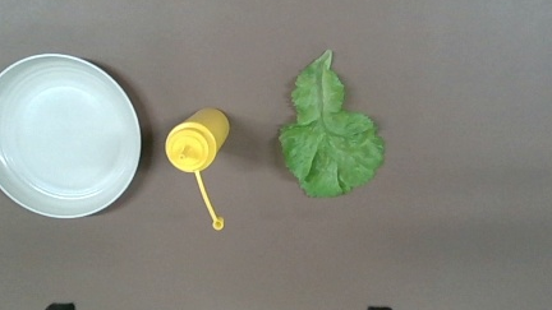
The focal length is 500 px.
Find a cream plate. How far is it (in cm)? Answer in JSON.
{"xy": [58, 124], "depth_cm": 59.9}
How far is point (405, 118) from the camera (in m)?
0.584
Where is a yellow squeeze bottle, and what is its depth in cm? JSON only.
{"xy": [194, 143], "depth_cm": 44.3}
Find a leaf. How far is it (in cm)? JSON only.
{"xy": [334, 146], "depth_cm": 57.6}
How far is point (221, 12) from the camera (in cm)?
57.2
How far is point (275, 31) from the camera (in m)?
0.573
